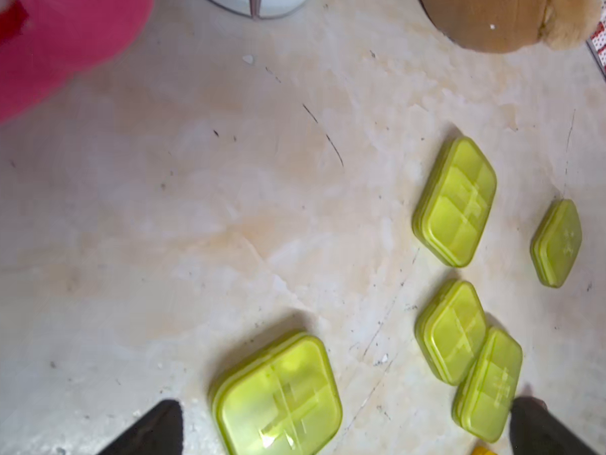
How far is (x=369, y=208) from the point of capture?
252mm

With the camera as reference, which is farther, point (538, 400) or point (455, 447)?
point (538, 400)

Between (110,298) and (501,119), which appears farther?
(501,119)

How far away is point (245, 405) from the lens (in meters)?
0.19

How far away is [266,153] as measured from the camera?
0.21 metres

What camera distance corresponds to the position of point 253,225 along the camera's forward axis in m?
0.21

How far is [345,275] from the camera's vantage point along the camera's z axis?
0.24 m

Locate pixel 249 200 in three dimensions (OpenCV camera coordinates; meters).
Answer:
(-0.030, -0.015, 0.206)

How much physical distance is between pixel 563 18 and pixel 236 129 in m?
0.22

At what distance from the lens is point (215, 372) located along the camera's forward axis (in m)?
0.20

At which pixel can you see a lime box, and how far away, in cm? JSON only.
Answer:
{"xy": [278, 411], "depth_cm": 19.9}

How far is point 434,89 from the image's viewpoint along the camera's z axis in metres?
0.28

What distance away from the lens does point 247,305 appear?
20.8cm

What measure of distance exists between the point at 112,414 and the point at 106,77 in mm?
151

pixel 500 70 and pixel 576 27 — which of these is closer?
pixel 576 27

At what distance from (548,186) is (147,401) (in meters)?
0.47

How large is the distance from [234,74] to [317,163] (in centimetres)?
7.0

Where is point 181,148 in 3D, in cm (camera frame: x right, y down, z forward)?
(-6.2, -3.9, 18.6)
